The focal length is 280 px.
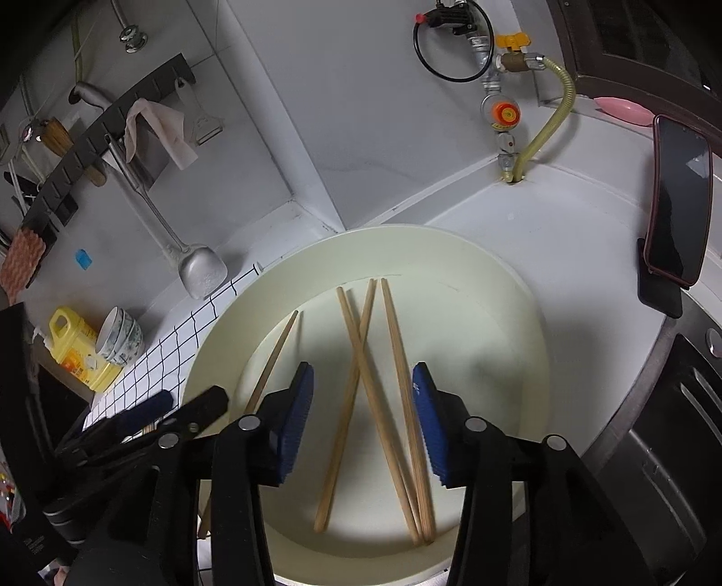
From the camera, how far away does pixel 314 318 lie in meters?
0.285

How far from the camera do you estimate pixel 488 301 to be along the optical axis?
20.7 centimetres

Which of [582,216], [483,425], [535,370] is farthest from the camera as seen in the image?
[582,216]

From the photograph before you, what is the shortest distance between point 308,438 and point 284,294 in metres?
0.154

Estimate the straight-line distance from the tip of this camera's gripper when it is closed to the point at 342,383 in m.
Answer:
0.101

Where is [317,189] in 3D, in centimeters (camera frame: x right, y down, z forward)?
(-5.9, -15.3, 33.3)

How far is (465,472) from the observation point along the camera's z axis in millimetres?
64

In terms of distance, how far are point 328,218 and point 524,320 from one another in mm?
302

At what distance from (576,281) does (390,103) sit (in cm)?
28.7

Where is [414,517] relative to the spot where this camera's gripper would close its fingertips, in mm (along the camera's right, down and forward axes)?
(32, 96, 6)

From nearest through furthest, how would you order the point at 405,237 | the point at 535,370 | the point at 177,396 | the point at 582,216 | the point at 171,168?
the point at 535,370 → the point at 405,237 → the point at 582,216 → the point at 177,396 → the point at 171,168

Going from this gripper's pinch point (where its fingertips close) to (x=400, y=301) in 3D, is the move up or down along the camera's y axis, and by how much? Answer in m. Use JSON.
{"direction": "up", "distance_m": 0.043}

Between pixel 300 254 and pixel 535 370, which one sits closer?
pixel 535 370

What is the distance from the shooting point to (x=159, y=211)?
1.313 feet

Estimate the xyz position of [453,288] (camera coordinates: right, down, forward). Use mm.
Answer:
(83, -17, 242)

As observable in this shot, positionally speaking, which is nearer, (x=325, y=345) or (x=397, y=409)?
(x=397, y=409)

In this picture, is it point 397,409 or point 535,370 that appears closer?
point 535,370

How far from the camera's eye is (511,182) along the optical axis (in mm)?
368

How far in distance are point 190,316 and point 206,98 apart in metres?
0.400

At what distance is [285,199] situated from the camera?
52.7cm

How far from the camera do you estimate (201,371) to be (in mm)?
228

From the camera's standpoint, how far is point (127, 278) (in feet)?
1.412

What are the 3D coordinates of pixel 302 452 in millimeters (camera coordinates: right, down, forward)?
(-48, 115, 196)

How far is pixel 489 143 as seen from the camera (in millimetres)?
350

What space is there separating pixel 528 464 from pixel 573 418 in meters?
0.149

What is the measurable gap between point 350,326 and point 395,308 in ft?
0.150

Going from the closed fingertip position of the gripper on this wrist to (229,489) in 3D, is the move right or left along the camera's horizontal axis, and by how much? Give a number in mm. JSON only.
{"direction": "left", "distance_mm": 33}
